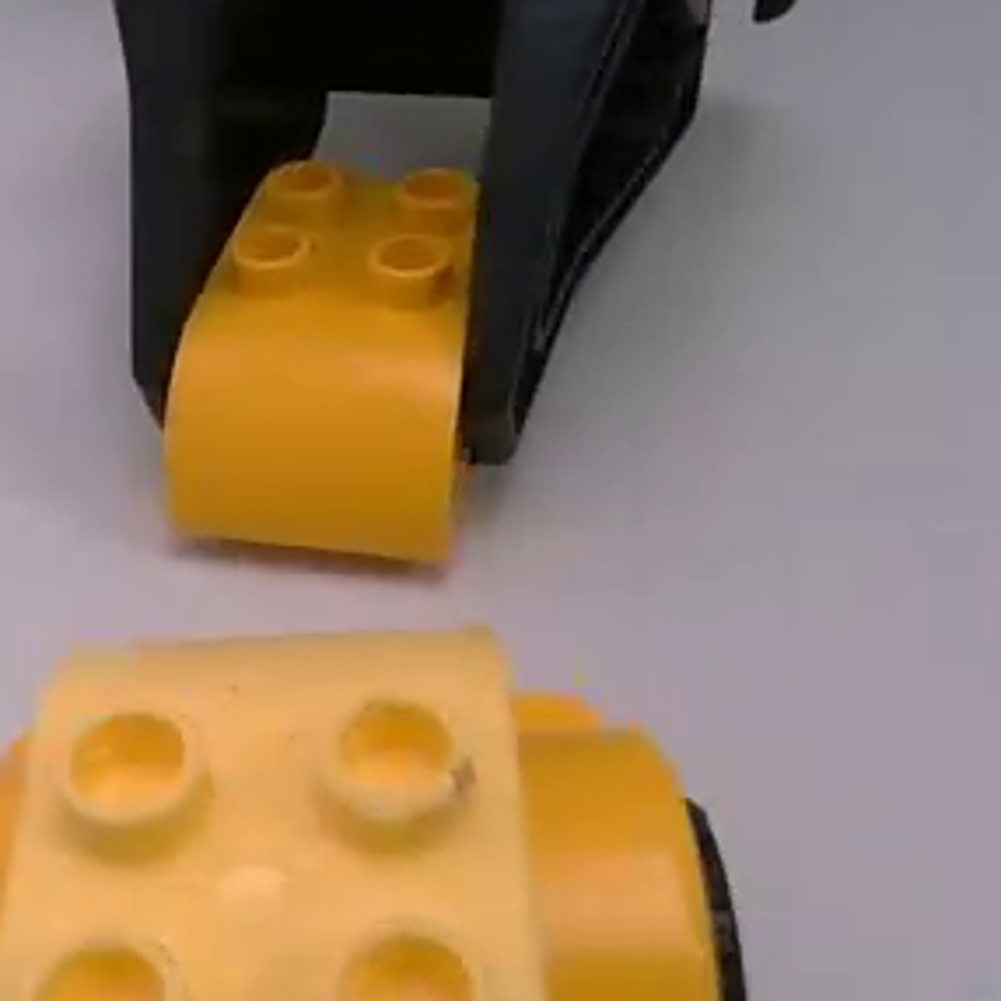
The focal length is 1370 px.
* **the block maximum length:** 5 centimeters
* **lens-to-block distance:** 15 centimeters
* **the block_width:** 3 centimeters
